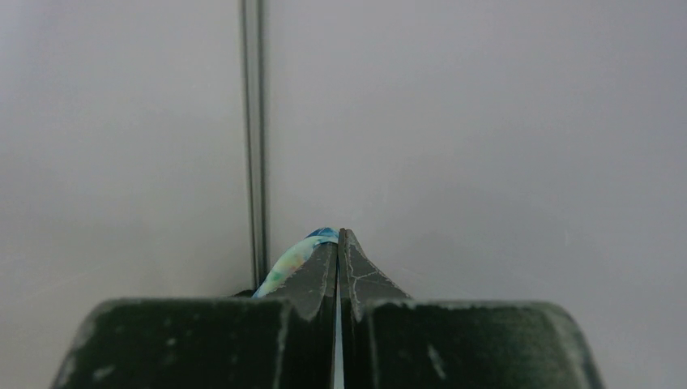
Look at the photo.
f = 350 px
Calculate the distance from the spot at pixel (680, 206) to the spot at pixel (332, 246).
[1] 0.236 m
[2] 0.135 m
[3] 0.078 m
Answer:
1
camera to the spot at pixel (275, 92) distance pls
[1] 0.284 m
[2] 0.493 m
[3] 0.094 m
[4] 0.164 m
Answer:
2
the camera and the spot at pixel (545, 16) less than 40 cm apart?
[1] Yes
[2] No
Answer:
1
